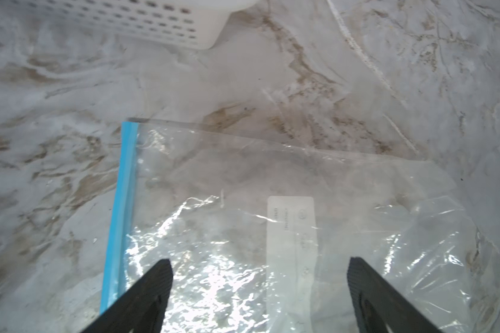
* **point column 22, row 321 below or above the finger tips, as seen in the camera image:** below
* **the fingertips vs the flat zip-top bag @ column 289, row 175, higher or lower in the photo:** lower
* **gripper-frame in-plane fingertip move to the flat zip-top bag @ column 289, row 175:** 0.032 meters right, 0.030 meters down
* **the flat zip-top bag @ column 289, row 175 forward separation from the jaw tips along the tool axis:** 0.122 meters
